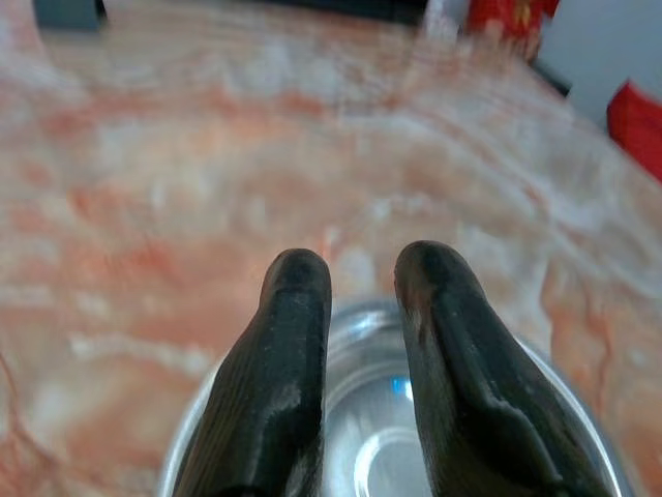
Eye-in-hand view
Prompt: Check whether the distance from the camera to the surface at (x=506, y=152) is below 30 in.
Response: Yes

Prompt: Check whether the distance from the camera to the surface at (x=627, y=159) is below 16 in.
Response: No

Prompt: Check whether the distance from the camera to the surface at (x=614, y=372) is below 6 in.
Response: No

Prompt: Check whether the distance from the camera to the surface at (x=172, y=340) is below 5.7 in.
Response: No

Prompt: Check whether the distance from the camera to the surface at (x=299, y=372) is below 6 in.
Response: Yes

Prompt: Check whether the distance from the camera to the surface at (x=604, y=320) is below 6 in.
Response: No

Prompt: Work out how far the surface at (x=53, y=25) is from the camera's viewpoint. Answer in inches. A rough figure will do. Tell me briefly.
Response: From where the picture was taken, the surface at (x=53, y=25) is about 19 in away.

